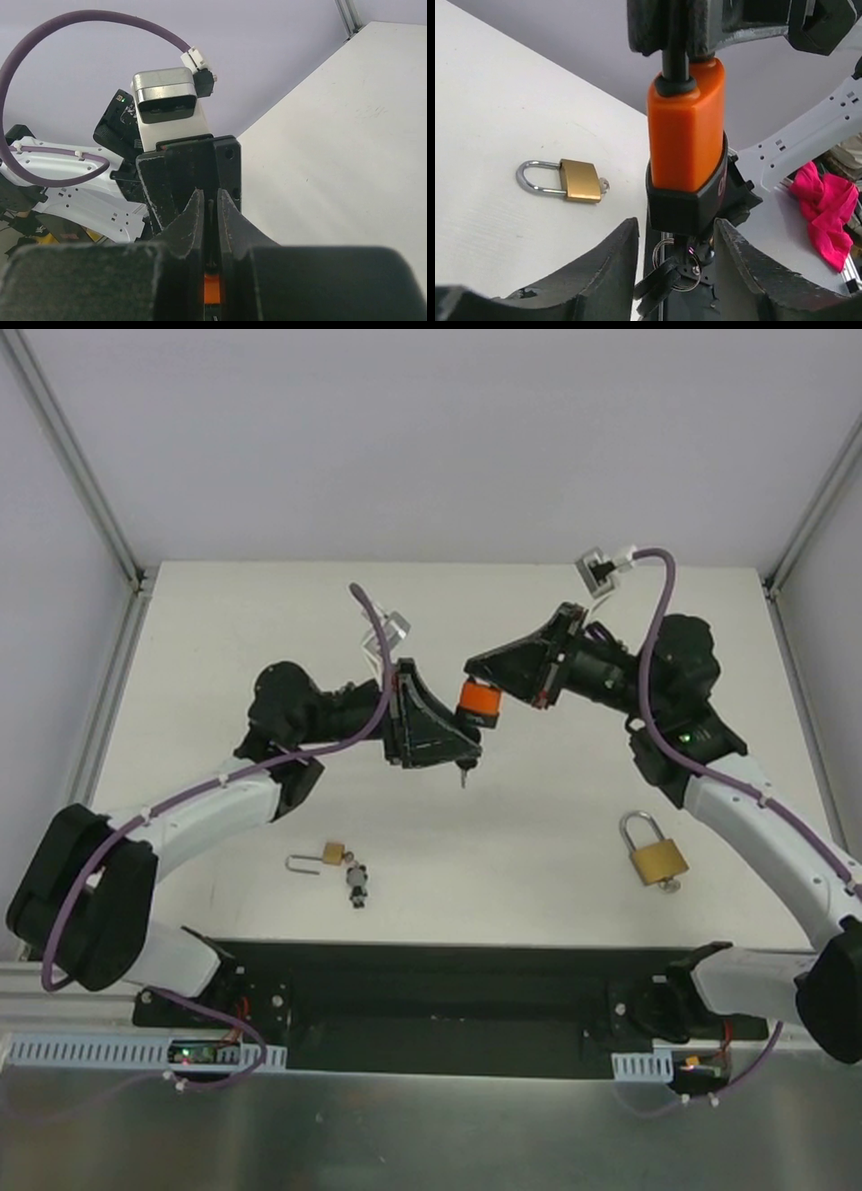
### How far do you reckon the padlock at pixel 580,182 is from the pink cloth at pixel 828,211?
A) 0.374 m
B) 1.726 m
C) 0.622 m
D) 1.037 m
C)

### the depth at the padlock at pixel 580,182?
A) 0.502 m
B) 3.866 m
C) 1.958 m
D) 0.991 m
A)

### Say the depth of the pink cloth at pixel 828,211.
A) 0.477 m
B) 0.280 m
C) 0.813 m
D) 0.165 m
C)

### I'd like the distance from the camera to the spot at 688,138.
A) 0.093 m
B) 0.144 m
A)

### How far away from the viewer does the spot at 760,84 sit?
A) 1.153 m
B) 0.749 m
B)

### Roughly how much farther back than the spot at 606,191 is the spot at 812,267?
A) 0.193 m
B) 0.408 m
A)

### Of the spot at 840,109 and the spot at 663,155, which has the smaller depth?
A) the spot at 663,155
B) the spot at 840,109
A)

